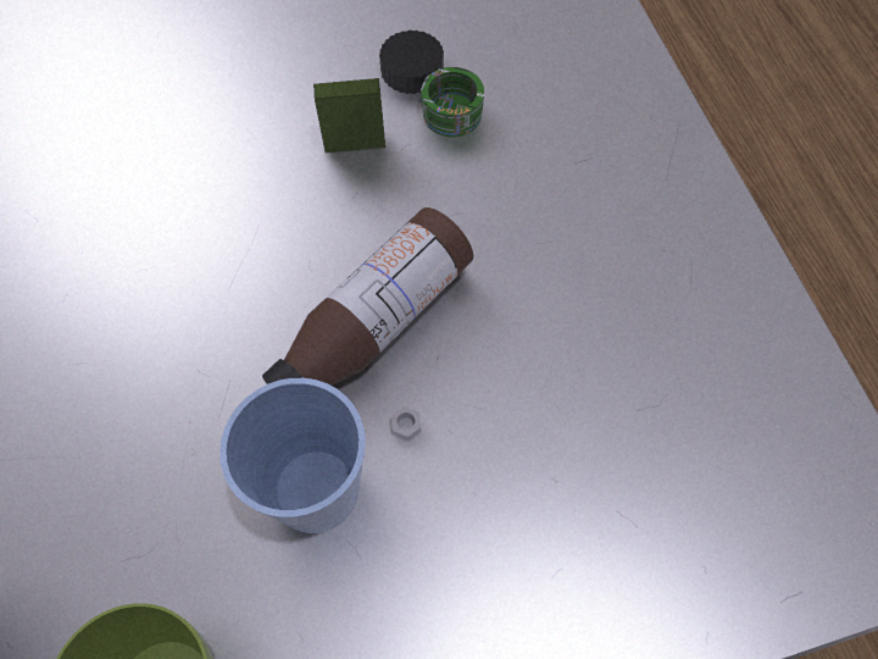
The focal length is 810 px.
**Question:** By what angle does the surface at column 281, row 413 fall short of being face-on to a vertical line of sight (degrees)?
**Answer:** 82°

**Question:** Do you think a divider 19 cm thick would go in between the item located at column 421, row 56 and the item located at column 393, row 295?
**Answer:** No

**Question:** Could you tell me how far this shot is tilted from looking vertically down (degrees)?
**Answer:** 27°

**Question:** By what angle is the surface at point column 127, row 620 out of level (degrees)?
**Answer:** 81°

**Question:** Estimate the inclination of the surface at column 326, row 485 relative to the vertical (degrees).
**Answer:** 90°

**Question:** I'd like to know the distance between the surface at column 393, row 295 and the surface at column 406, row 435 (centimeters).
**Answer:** 8 cm

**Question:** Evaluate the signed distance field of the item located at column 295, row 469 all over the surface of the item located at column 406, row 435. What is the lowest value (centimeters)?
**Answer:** 3 cm

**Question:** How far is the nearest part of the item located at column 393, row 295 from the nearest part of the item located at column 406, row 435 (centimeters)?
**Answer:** 3 cm

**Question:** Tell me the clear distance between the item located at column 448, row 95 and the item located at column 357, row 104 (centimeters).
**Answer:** 3 cm

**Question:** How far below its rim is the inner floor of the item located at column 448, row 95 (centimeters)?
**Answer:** 2 cm

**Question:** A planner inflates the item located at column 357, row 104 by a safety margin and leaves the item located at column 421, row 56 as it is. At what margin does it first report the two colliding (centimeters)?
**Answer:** 4 cm

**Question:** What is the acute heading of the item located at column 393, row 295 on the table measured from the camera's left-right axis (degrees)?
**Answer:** 49°

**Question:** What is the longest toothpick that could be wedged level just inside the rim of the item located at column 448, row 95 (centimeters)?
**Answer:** 3 cm

